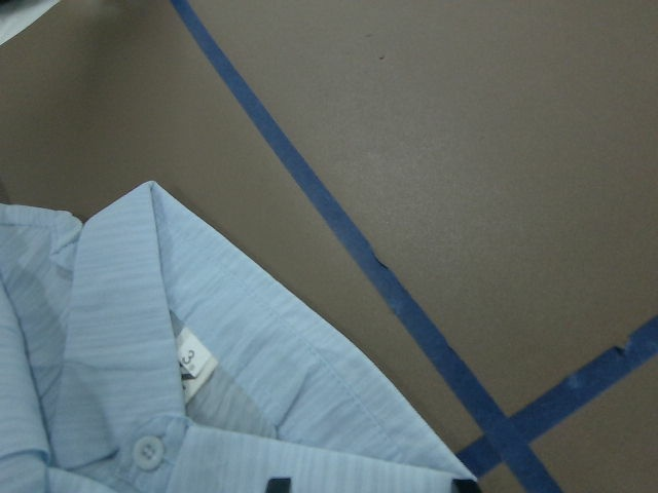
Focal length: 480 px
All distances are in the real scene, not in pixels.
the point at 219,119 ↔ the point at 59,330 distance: 137 mm
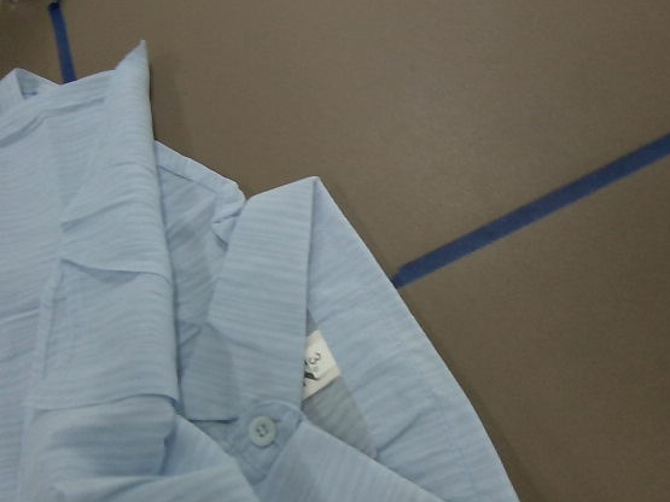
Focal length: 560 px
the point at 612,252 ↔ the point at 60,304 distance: 278 mm
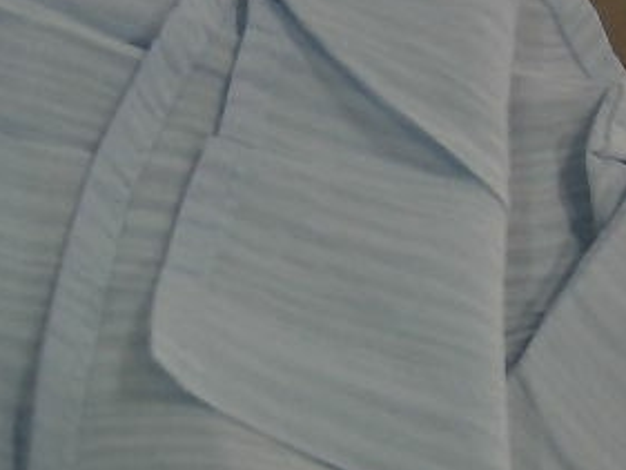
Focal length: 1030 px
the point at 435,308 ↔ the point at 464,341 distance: 9 mm
